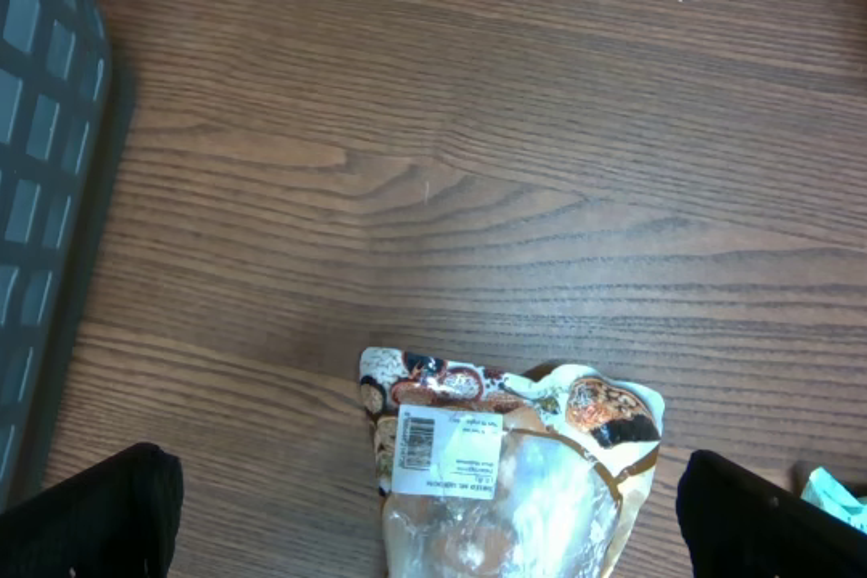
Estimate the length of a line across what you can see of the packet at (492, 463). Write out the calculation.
True span: about 13.2 cm
Edge pixels: (376, 463), (654, 463)
Span in the image = 654 - 376 = 278 px
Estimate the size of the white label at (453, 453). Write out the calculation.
True span: about 4.9 cm
Edge pixels: (395, 448), (499, 458)
Span in the image = sqrt((499 - 395)^2 + (458 - 448)^2) = 104 px
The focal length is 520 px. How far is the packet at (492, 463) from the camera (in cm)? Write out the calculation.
Depth = focal length * true span / span in the image = 520 * 13.2 / 278 = 24.7 cm
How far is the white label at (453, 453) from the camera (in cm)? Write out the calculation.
Depth = focal length * true span / span in the image = 520 * 4.9 / 104 = 24.5 cm
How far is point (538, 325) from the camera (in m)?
0.28
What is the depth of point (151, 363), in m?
0.28
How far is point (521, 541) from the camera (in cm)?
24.8
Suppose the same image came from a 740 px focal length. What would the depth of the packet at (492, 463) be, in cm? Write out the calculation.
Depth = focal length * true span / span in the image = 740 * 13.2 / 278 = 35.1 cm
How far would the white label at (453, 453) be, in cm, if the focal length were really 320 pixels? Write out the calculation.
Depth = focal length * true span / span in the image = 320 * 4.9 / 104 = 15.1 cm
